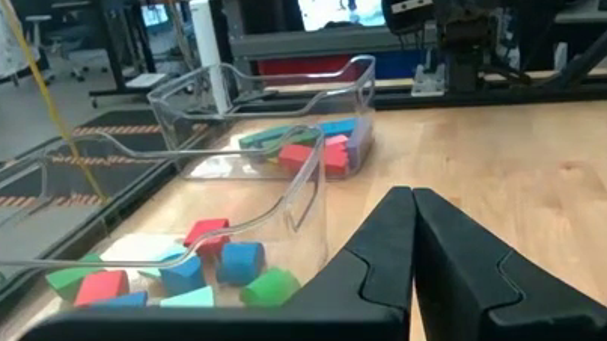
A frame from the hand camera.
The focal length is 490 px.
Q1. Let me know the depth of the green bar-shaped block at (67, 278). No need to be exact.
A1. 36 centimetres

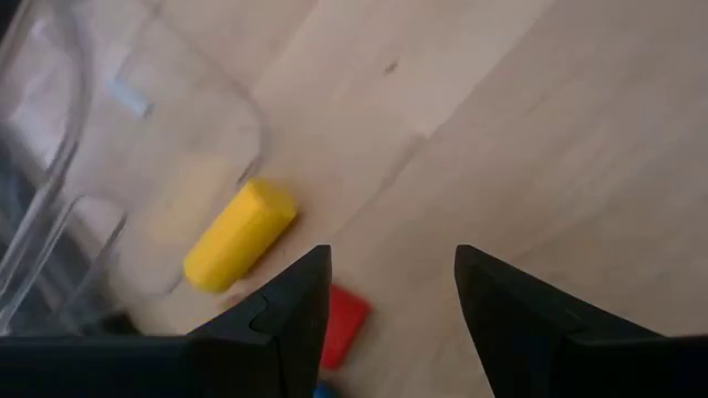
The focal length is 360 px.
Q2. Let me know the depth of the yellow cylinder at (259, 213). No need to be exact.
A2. 17 centimetres

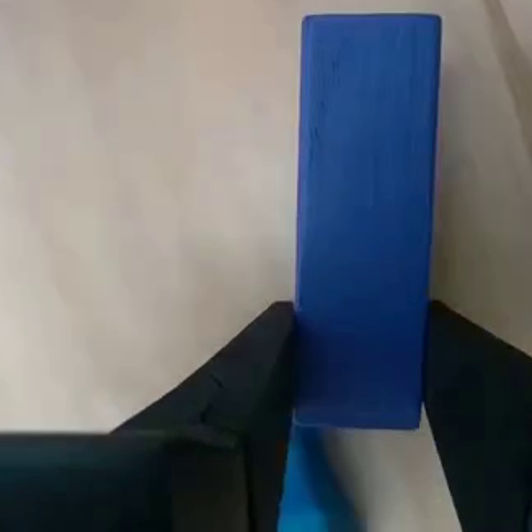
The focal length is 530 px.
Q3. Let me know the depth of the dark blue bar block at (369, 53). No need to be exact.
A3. 9 centimetres

